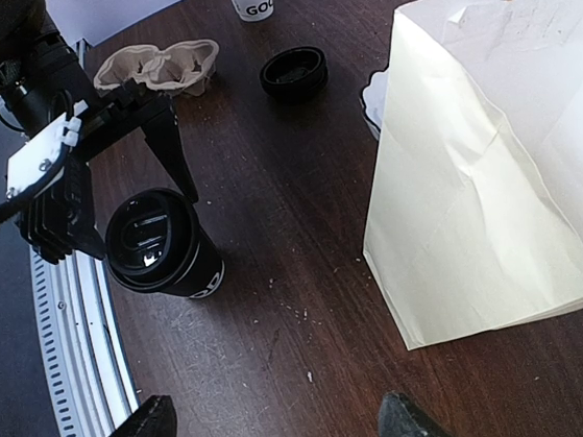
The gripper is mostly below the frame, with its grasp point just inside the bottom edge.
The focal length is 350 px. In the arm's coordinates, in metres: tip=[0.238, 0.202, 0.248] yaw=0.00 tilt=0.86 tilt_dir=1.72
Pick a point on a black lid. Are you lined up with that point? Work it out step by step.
Black lid: at (294, 75)
Spot straight below the gripper: (321, 391)
Error right in the image: about -0.007 m
Error up in the image: about 0.379 m
Image right, in the arm's axes = (cos(yaw), sin(yaw)) = (cos(0.00), sin(0.00)) = (1.000, 0.000)
Image up, in the arm's axes = (-sin(yaw), cos(yaw)) = (0.000, 1.000)
Move = error right * image right + error up * image up = -0.007 * (1.000, 0.000) + 0.379 * (0.000, 1.000) = (-0.007, 0.379) m
Target = tip + move = (0.238, 0.202) + (-0.007, 0.379) = (0.231, 0.581) m
Length of the move = sqrt((-0.007)^2 + 0.379^2) = 0.379 m
Lined up (within 0.02 m)? 0.379 >= 0.02, so no
